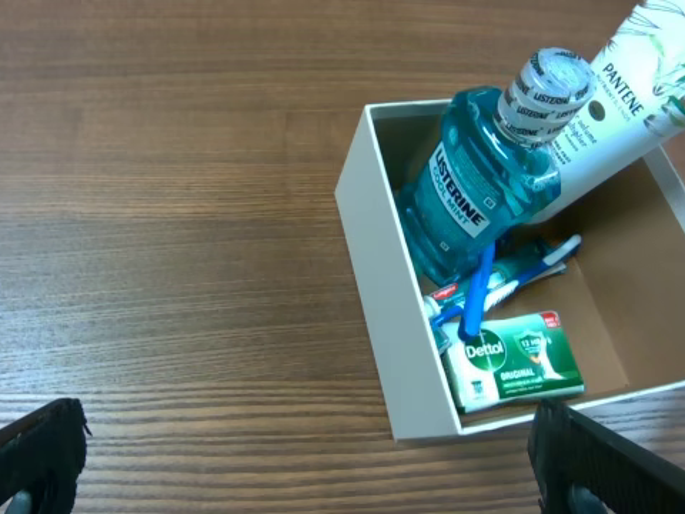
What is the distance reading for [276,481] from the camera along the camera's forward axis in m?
0.276

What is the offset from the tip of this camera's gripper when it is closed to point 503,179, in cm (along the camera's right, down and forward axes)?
(8.6, -7.2, 13.9)

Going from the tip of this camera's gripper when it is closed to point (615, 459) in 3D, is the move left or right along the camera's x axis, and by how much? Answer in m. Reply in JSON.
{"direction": "right", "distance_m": 0.049}

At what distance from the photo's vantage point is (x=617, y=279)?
13.51 inches

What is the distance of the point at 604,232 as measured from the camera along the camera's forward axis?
1.143 ft

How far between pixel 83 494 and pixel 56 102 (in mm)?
288

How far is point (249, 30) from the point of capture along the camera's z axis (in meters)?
0.416

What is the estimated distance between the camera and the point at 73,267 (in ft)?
0.991

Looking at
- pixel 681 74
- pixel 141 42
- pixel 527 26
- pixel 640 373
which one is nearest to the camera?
pixel 681 74

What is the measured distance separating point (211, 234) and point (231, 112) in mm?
113

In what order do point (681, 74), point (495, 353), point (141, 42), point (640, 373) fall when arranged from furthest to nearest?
point (141, 42) > point (640, 373) > point (495, 353) > point (681, 74)

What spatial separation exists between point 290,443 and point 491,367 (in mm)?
135

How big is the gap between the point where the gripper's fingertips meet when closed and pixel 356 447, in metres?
0.216

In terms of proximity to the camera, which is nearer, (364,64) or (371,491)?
(371,491)

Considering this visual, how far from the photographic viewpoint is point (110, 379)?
11.00 inches

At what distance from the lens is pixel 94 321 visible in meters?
0.291

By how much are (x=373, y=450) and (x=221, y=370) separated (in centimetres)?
10.9

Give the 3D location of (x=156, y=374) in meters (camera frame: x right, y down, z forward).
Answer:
(-0.118, 0.075, 0.286)

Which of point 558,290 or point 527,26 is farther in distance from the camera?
point 527,26

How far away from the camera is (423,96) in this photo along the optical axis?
1.382 feet

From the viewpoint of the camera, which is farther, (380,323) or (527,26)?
(527,26)

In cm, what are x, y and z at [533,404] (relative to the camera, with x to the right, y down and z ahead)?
(12.3, 9.6, 30.9)

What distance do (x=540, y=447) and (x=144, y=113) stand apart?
36.5 cm

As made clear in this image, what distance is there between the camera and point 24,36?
1.214ft

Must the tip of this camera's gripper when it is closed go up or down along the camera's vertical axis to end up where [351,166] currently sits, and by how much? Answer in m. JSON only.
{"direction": "up", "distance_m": 0.094}

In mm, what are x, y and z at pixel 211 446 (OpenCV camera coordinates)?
(-80, 115, 276)

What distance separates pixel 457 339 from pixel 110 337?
0.224 metres
